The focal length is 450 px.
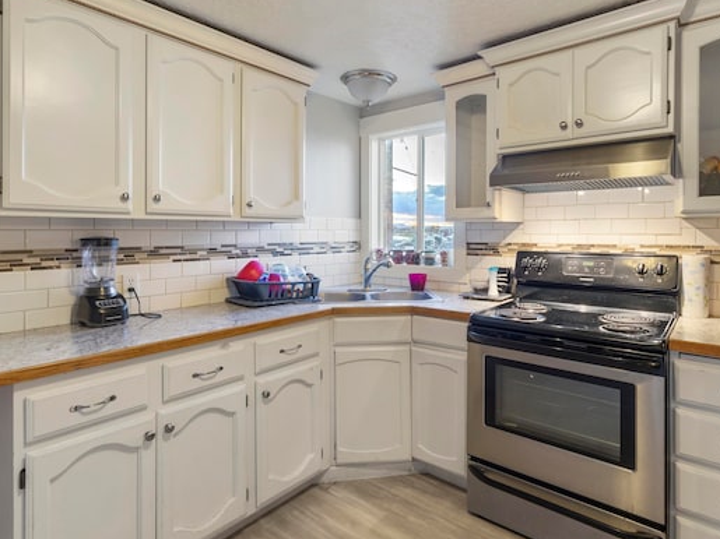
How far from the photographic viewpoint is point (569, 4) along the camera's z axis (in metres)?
1.82

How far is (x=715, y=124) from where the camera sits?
1751 mm

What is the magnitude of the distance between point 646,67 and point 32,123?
2328 mm

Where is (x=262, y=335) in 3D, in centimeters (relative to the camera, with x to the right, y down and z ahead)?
(-42, 28, 200)

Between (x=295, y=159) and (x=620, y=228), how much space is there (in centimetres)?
173

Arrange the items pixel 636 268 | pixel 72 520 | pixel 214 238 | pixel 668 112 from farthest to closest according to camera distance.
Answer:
pixel 214 238, pixel 636 268, pixel 668 112, pixel 72 520

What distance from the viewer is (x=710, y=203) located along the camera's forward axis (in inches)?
67.6

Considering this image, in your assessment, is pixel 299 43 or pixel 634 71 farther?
pixel 299 43

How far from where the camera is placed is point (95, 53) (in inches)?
69.5

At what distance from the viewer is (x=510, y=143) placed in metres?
2.18

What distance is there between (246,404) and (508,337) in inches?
44.3

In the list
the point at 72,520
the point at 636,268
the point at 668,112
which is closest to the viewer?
the point at 72,520

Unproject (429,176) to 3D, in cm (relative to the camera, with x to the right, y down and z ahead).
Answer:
(48, -64, 309)

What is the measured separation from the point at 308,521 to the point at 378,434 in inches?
20.0

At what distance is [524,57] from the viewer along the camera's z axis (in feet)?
6.93

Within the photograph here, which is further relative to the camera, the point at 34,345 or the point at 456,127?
the point at 456,127

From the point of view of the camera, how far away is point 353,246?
3.31 m

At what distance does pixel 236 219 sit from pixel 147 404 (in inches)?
38.0

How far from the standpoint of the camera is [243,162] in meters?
2.28

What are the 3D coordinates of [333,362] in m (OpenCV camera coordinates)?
(-0.13, 0.47, 2.32)

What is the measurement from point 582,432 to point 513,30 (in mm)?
1793

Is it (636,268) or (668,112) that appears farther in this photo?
(636,268)

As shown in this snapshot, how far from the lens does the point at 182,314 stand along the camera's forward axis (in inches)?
84.4
